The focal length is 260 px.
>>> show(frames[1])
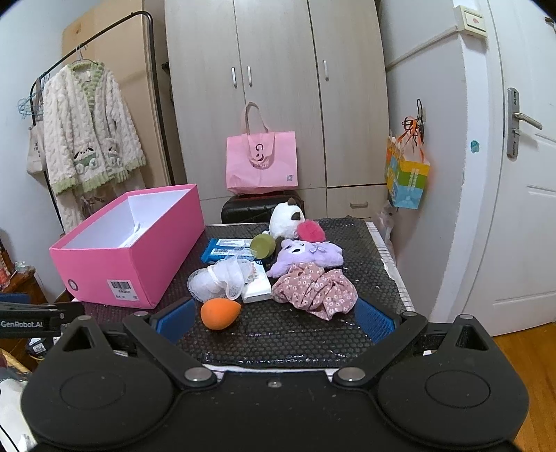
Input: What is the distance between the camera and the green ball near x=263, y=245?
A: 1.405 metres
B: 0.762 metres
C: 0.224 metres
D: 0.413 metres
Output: D
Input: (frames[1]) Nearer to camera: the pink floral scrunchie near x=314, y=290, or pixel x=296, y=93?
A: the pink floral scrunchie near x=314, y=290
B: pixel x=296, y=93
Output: A
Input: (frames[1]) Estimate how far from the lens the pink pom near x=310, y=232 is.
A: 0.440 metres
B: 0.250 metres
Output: A
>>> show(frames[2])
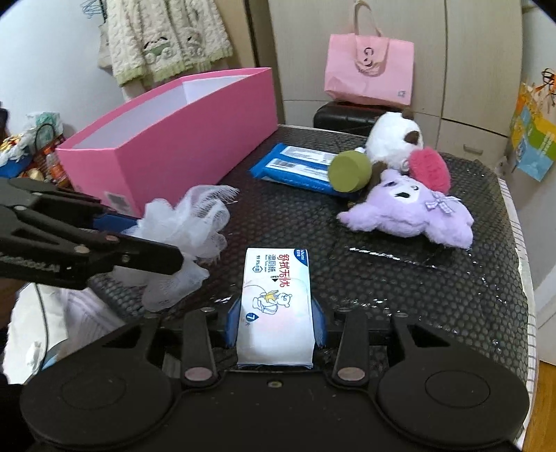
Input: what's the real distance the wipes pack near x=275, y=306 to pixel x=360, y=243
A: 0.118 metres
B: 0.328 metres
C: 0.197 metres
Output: A
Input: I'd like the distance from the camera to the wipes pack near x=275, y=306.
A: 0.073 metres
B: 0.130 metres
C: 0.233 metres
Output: B
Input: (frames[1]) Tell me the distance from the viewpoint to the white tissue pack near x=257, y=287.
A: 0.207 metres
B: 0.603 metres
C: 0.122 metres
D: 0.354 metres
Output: D
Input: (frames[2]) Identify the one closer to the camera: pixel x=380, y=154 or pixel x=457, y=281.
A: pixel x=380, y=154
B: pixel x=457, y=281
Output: B
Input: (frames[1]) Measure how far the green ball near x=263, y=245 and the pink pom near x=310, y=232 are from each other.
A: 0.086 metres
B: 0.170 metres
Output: A
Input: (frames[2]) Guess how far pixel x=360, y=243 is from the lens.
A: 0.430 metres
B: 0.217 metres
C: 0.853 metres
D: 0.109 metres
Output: B
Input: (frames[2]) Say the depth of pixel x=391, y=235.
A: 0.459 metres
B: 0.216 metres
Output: B
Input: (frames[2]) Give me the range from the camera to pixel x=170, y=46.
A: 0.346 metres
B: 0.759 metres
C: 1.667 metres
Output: B
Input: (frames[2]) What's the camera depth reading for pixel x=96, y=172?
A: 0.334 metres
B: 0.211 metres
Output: B
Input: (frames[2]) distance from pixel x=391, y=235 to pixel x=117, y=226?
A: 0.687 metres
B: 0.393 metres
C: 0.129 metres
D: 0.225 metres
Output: D
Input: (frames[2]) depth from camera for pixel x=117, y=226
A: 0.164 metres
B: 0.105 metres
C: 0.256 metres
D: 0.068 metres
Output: A
